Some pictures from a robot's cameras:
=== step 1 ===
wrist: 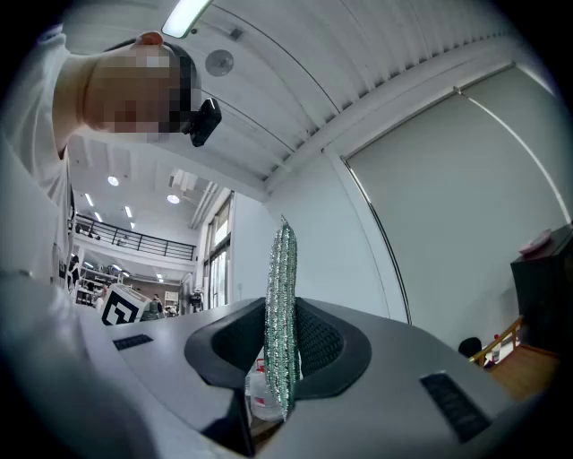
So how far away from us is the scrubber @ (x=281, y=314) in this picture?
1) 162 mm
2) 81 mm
2

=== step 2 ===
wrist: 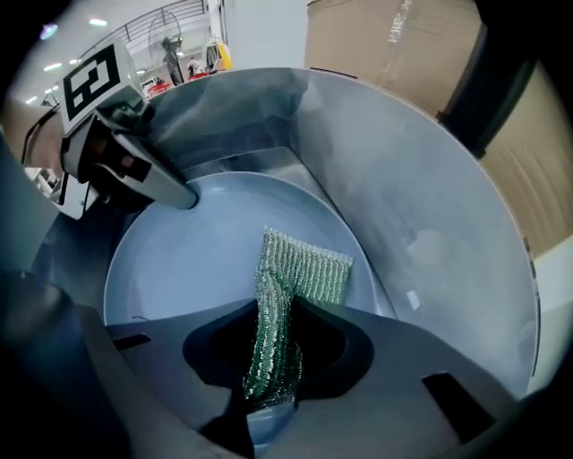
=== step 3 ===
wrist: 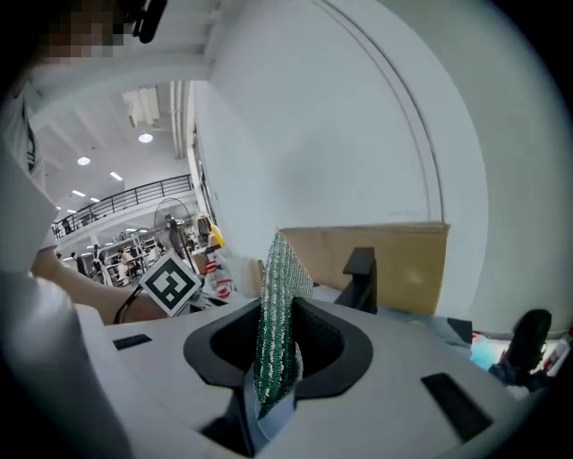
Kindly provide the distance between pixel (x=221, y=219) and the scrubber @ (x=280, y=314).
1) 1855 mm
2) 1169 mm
1

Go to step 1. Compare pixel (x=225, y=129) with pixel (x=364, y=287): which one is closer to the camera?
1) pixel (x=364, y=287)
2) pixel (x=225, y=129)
1

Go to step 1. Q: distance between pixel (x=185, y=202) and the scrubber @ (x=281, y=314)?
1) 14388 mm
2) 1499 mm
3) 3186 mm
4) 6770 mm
4

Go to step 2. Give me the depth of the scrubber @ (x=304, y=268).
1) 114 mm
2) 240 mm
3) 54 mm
1

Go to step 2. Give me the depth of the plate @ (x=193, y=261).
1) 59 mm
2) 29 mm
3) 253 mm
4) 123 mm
4

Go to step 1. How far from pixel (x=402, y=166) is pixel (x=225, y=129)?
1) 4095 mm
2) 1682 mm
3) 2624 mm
2

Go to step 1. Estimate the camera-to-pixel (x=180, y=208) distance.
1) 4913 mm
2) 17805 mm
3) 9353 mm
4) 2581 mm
1

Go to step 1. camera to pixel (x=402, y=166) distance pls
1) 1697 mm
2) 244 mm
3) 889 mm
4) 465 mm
3

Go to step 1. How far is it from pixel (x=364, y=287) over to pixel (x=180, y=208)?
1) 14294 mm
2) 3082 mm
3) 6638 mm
3

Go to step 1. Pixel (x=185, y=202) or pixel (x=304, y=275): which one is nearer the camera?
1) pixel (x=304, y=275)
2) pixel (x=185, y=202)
1

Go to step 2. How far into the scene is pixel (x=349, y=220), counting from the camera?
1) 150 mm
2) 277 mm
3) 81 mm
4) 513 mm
1

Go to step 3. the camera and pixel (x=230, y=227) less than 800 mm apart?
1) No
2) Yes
1

